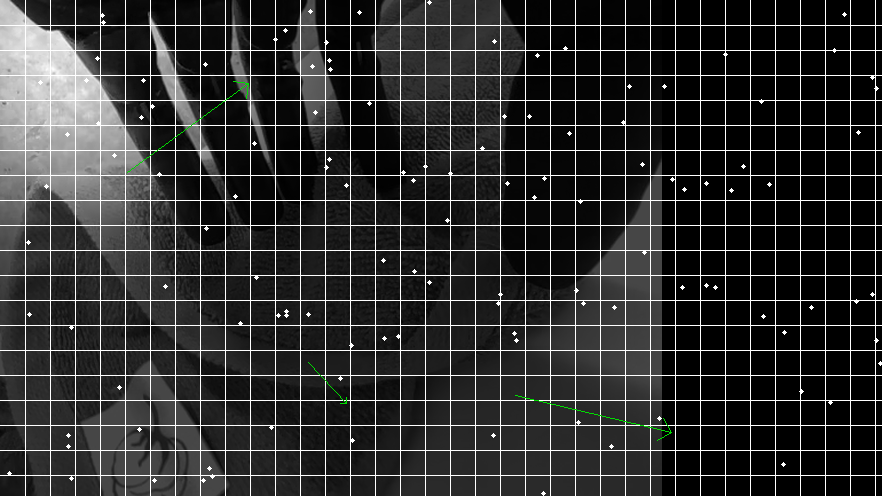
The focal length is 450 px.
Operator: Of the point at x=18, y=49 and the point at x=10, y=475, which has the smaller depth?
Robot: The point at x=10, y=475.
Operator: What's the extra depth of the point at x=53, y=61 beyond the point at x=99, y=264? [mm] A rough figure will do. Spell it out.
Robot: Three hundred seventy-eight millimetres.
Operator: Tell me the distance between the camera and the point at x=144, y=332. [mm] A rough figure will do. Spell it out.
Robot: One hundred sixty-one millimetres.
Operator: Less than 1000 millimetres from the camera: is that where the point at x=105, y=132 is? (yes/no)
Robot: Yes.
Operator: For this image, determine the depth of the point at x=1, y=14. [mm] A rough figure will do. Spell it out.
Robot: Five hundred ten millimetres.
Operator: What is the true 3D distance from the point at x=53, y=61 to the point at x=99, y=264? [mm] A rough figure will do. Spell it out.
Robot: Five hundred four millimetres.
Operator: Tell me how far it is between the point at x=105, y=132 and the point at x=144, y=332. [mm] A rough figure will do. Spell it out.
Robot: Five hundred nine millimetres.
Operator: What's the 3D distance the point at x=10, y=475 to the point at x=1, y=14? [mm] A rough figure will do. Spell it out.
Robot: Five hundred seventy-three millimetres.
